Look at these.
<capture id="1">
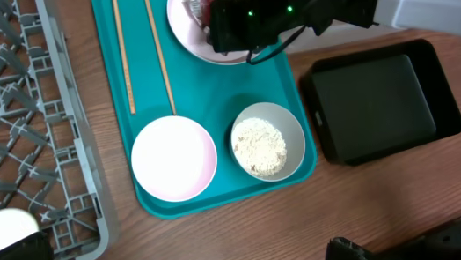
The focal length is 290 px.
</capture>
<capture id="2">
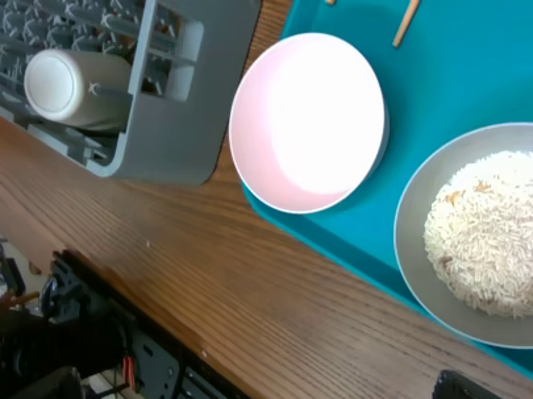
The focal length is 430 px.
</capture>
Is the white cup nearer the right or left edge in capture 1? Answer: Left.
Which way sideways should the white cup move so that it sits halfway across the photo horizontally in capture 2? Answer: Right.
